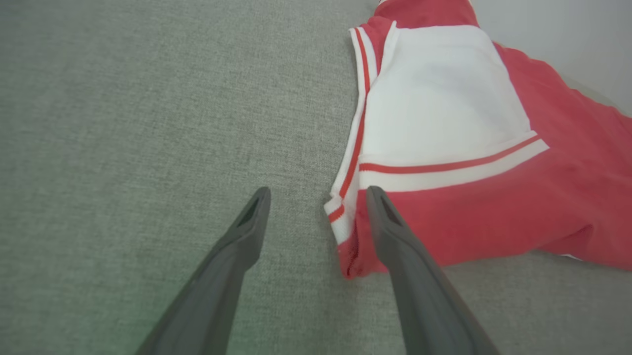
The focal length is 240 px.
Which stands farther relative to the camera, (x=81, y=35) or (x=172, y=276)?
(x=81, y=35)

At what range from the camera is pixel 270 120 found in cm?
13.2

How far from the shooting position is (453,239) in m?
0.123

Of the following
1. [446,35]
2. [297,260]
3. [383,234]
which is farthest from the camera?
[446,35]

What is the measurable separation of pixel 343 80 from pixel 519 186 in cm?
12.6

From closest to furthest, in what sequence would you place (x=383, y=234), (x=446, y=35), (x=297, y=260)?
(x=383, y=234), (x=297, y=260), (x=446, y=35)

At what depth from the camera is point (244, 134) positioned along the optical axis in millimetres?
125

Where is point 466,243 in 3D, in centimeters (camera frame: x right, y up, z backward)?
(7.8, -2.9, -12.3)

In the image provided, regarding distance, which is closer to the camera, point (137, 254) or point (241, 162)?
point (137, 254)

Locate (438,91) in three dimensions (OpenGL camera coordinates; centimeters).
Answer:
(7.7, 6.2, -15.0)

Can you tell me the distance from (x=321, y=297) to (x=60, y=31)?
0.203m

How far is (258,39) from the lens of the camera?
0.159 metres

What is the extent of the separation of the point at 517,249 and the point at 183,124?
18.6cm

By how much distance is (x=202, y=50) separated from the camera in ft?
0.465

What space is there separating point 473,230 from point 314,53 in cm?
15.1

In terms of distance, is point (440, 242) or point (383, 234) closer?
point (383, 234)

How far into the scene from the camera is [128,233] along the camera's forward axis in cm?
9.5

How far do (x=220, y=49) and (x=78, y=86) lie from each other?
0.077 m

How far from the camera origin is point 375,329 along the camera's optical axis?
0.359 feet

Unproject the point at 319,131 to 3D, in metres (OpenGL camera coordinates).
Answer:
(0.002, 0.033, -0.138)

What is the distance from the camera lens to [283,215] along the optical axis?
114 mm

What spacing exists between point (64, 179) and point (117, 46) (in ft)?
0.273

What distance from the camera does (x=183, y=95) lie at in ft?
0.409
